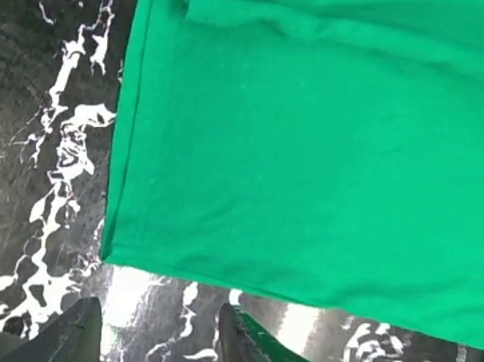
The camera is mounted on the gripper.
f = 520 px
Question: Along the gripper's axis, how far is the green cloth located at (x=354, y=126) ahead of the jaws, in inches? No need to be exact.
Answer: 8 inches.

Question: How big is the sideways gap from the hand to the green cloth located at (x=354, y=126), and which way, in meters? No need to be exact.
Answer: 0.13 meters right.

